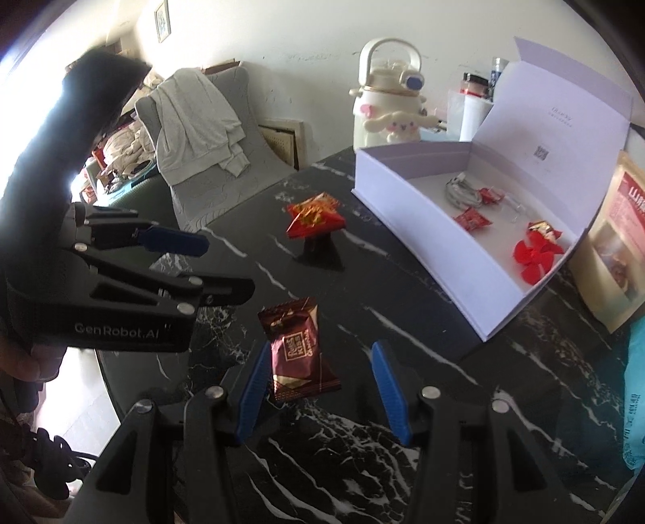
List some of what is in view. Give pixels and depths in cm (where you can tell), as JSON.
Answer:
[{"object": "grey chair", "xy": [215, 189], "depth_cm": 75.0}, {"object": "pale garment", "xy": [193, 129], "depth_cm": 62.9}, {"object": "snack pouch", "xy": [616, 238]}, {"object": "cream kettle-shaped bottle", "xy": [386, 105], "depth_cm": 24.6}]

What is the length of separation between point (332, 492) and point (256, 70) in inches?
47.11

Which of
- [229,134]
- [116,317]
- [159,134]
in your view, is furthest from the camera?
[229,134]

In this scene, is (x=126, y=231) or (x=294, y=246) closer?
(x=126, y=231)

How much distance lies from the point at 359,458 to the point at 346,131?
0.83m

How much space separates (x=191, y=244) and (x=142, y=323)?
114 mm

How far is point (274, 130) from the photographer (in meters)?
0.88

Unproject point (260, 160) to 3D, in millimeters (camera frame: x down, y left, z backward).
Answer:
(-443, 225, -834)

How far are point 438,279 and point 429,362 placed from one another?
0.08m

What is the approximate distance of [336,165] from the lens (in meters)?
0.34

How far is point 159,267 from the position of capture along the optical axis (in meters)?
0.23

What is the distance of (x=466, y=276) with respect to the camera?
0.16 metres

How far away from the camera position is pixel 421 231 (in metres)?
0.20

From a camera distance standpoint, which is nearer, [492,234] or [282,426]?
[282,426]

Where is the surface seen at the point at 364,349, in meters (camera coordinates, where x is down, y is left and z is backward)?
(0.049, -0.030, -0.167)

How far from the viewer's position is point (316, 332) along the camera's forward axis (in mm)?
158

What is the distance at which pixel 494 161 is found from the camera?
271 millimetres

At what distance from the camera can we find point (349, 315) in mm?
184
